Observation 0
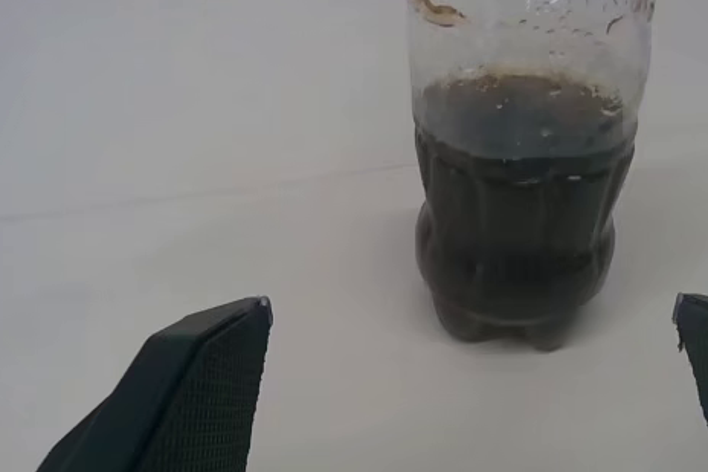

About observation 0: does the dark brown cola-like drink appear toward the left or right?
Right.

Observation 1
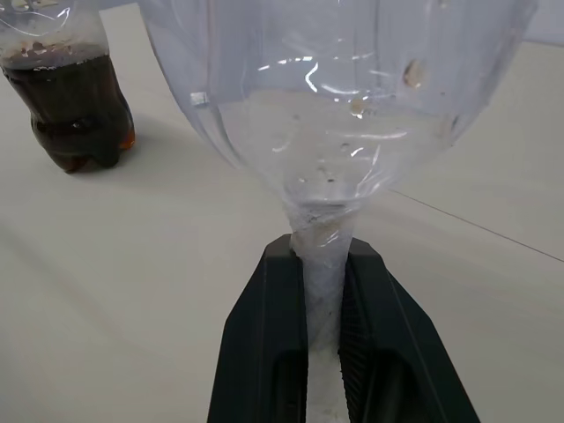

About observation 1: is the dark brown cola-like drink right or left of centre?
Left.

